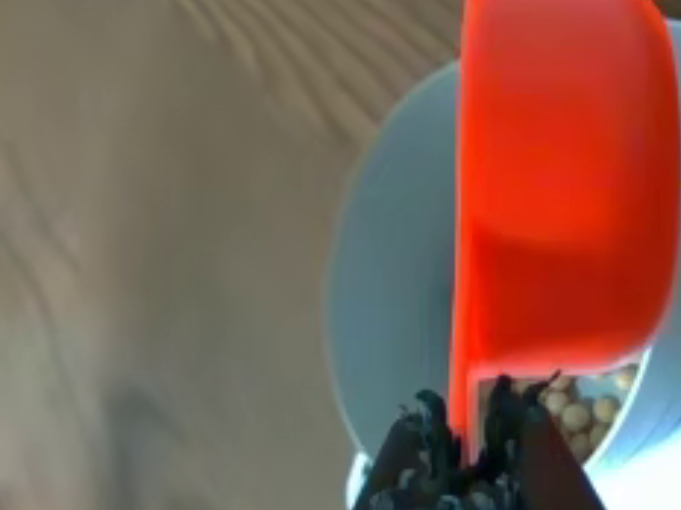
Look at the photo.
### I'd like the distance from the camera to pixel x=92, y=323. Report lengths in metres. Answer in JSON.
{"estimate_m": 0.628}

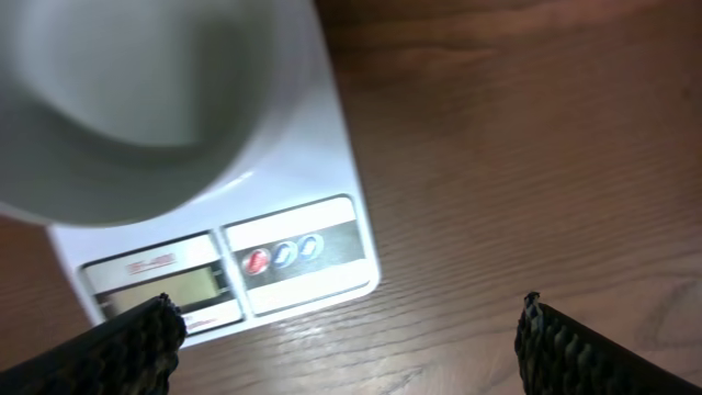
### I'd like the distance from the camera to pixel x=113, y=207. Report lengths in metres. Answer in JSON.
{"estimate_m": 0.122}

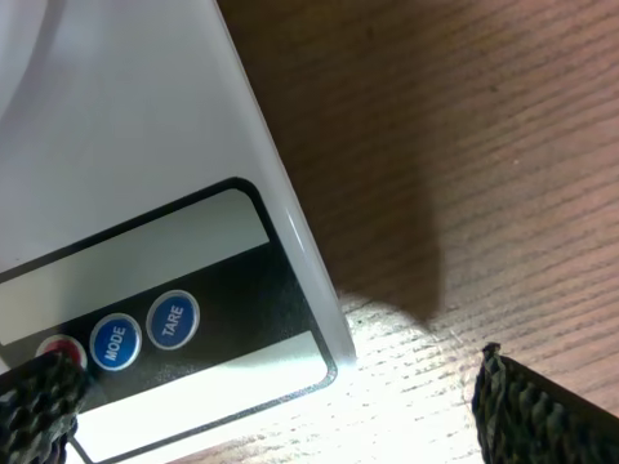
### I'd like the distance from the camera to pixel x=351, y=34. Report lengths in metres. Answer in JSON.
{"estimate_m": 0.097}

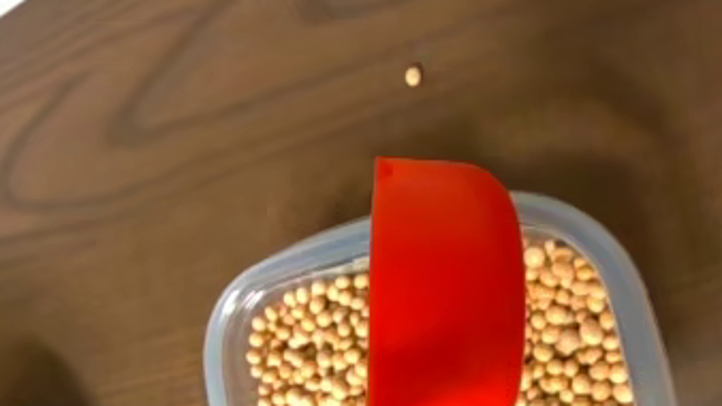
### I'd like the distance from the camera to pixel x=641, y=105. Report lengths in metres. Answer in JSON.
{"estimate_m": 0.266}

